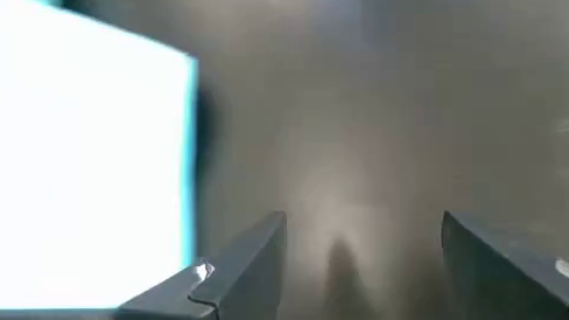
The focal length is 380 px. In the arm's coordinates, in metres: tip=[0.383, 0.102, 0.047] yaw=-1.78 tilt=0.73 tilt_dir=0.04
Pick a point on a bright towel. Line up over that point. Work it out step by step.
Bright towel: pixel (72, 150)
Where the gripper would land: (390, 252)
Offset right in the image ≈ -0.120 m
Offset up in the image ≈ 0.037 m
Image right, in the arm's axes = (cos(yaw), sin(yaw)) = (cos(-1.78), sin(-1.78)) = (-0.208, -0.978)
Image up, in the arm's axes = (-sin(yaw), cos(yaw)) = (0.978, -0.208)
Move = offset right × image right + offset up × image up = -0.120 × (-0.208, -0.978) + 0.037 × (0.978, -0.208) = (0.061, 0.110) m
Target = tip + move = (0.383, 0.102) + (0.061, 0.110) = (0.444, 0.212) m
Distance to move = √(0.061² + 0.110²) = 0.126 m
Already lined up (within 0.02 m)? 0.126 ≥ 0.02, so no
